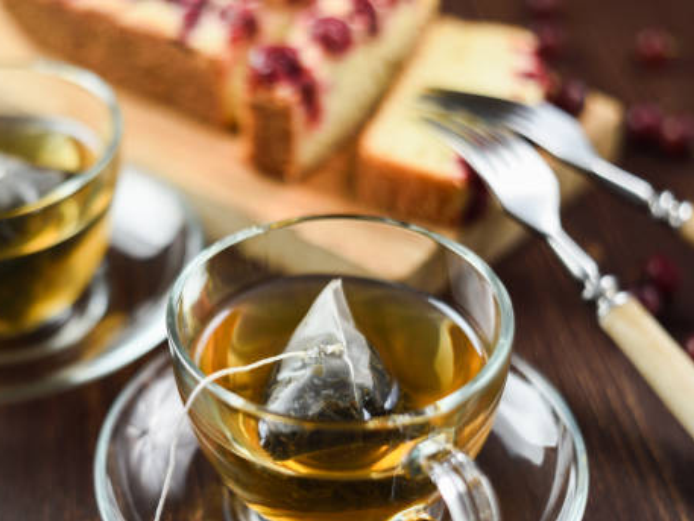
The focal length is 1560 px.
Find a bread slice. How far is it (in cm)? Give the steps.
Pixel: (415, 146)
Opposite edges: (381, 211), (501, 25)
Size in pixels = √((501 - 381)² + (211 - 25)²) = 221 px
Real size ≈ 8.0 cm
Depth = focal length × real size / size in pixels = 1560 × 8.0 / 221 = 56.5 cm
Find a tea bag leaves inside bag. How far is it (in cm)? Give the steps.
Pixel: (325, 378)
Opposite edges: (289, 457), (342, 283)
Size in pixels = √((342 - 289)² + (457 - 283)²) = 182 px
Real size ≈ 4.8 cm
Depth = focal length × real size / size in pixels = 1560 × 4.8 / 182 = 41.1 cm
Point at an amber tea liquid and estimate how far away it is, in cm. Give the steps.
Pixel: (350, 448)
Opposite edges: (204, 445), (483, 363)
Size in pixels = √((483 - 204)² + (445 - 363)²) = 291 px
Real size ≈ 7.6 cm
Depth = focal length × real size / size in pixels = 1560 × 7.6 / 291 = 40.7 cm
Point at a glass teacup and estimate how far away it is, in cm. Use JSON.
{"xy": [353, 459], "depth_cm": 39.2}
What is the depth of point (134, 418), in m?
0.457
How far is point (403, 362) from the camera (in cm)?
43.4
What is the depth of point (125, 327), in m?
0.512
